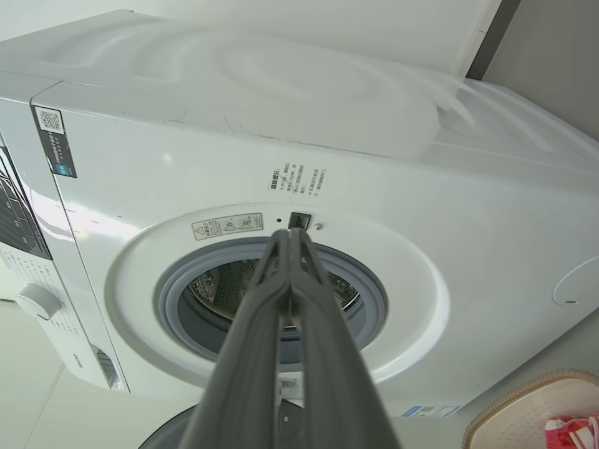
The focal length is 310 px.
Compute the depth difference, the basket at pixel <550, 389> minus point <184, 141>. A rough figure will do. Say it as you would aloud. One hundred thirty-two millimetres.
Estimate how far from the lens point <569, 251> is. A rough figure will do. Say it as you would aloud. Three hundred fifty-eight millimetres.
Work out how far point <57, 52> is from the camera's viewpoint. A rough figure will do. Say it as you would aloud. Three hundred ten millimetres.
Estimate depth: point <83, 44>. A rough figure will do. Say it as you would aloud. Three hundred forty-three millimetres.
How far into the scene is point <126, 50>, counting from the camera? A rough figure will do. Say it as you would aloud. Three hundred fifty-eight millimetres.
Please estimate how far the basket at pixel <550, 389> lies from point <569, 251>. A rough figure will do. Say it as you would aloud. One hundred seventy-eight millimetres.
